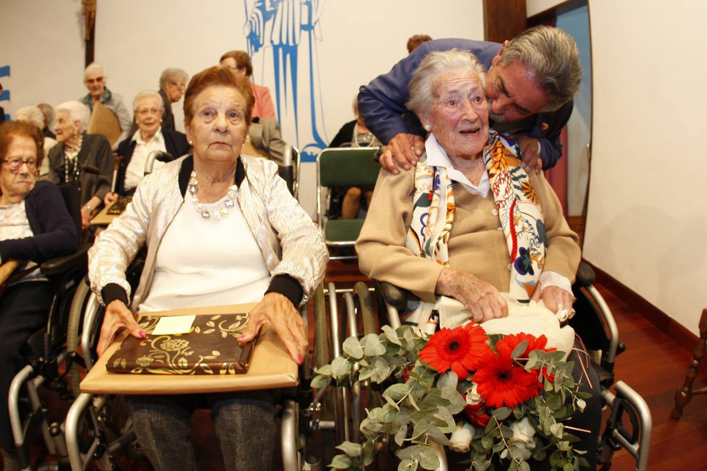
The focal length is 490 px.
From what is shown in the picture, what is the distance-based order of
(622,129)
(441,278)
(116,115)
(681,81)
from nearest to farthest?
(441,278) → (681,81) → (622,129) → (116,115)

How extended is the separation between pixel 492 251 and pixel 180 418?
3.61 feet

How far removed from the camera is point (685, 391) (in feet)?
6.74

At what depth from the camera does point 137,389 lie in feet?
3.71

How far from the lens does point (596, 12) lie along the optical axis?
3.40 m

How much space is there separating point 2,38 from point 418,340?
5929 mm

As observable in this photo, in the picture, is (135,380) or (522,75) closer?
(135,380)

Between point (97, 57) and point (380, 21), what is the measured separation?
293cm

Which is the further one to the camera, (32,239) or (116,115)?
(116,115)

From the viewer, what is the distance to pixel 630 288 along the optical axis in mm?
3141

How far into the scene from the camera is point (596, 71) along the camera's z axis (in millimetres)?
3447

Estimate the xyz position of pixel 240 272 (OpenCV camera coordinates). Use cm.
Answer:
(-38, 12, 165)

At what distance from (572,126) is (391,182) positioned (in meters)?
3.95

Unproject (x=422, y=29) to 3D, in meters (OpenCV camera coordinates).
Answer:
(0.72, -2.13, 5.07)

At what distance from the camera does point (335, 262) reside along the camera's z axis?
4.36m

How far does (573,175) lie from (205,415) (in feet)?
14.0

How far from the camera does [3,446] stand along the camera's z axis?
1681mm

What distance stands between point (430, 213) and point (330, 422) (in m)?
0.75

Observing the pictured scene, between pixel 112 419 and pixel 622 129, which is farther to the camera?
pixel 622 129

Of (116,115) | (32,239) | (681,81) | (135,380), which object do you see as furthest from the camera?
(116,115)

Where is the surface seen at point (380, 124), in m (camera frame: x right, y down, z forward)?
(0.10, -0.43, 1.88)

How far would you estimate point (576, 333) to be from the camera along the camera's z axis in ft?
5.60

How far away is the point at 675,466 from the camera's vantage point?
1.83 meters
